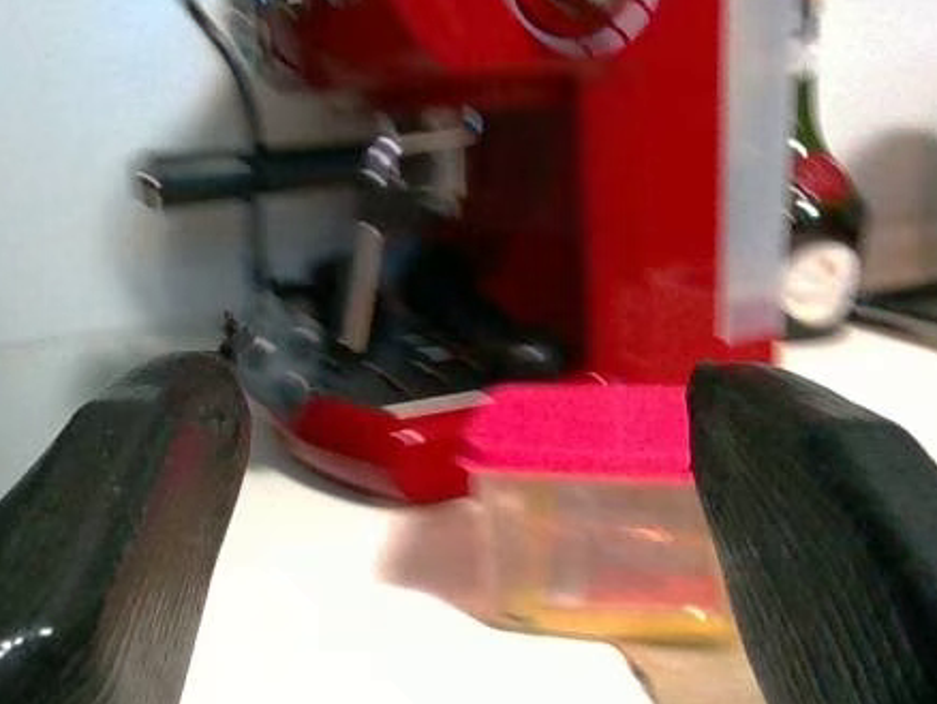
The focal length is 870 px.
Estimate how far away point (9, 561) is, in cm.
6.2
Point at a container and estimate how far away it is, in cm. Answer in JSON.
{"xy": [600, 503], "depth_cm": 27.4}
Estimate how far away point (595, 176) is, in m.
0.397
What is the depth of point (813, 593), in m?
0.071
